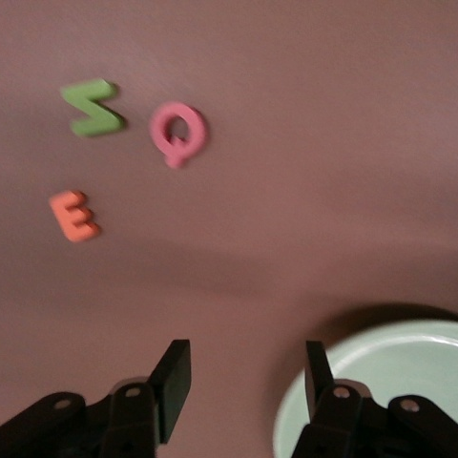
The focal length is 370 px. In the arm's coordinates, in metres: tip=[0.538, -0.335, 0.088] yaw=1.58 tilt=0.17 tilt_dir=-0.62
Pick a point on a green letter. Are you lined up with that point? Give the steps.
Green letter: pixel (93, 107)
Where the gripper would land: (268, 291)
Error right in the image ~ -0.106 m
Error up in the image ~ 0.124 m
Image right, in the arm's axes = (cos(yaw), sin(yaw)) = (cos(1.58), sin(1.58)) = (-0.009, 1.000)
Image up, in the arm's axes = (-sin(yaw), cos(yaw)) = (-1.000, -0.009)
Move = error right * image right + error up * image up = -0.106 * (-0.009, 1.000) + 0.124 * (-1.000, -0.009) = (-0.123, -0.107) m
Goal = tip + move = (0.538, -0.335) + (-0.123, -0.107) = (0.415, -0.442) m
Length of the move = sqrt((-0.123)**2 + (-0.107)**2) = 0.163 m
Lined up (within 0.02 m)? 0.163 >= 0.02, so no
